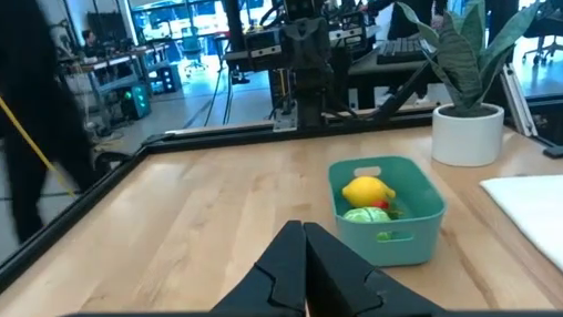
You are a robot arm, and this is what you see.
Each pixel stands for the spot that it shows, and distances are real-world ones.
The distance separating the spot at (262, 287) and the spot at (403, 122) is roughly 28.4 inches.
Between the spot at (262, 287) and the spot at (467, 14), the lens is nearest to the spot at (262, 287).
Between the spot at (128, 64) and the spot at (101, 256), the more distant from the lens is the spot at (128, 64).
